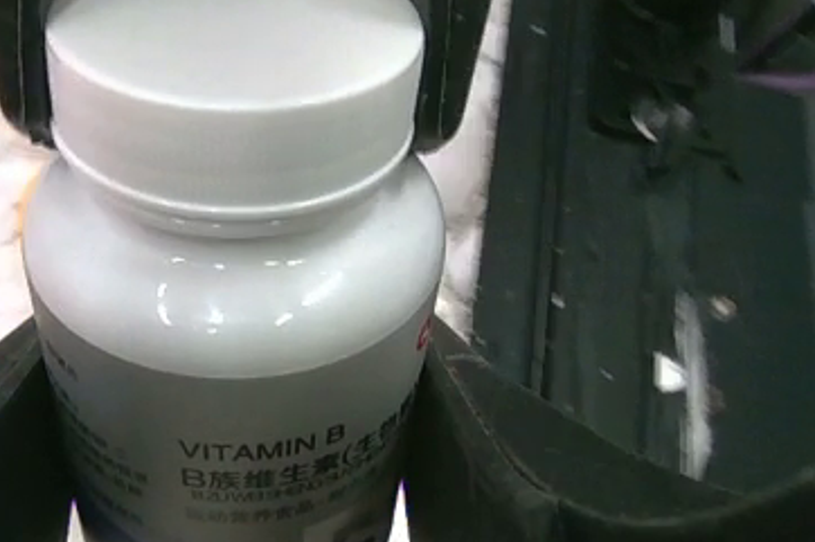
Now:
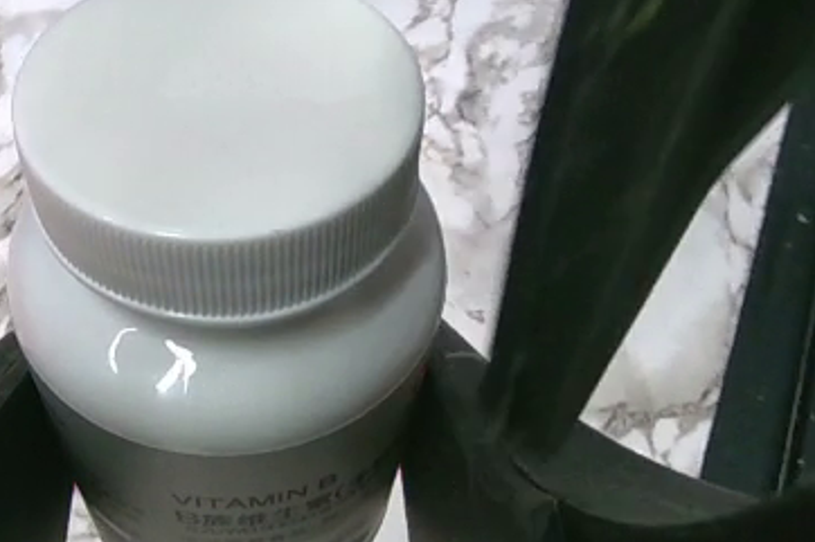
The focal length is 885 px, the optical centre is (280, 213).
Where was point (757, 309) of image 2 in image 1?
[509, 119]
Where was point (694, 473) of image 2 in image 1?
[470, 278]
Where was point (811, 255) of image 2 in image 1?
[550, 62]
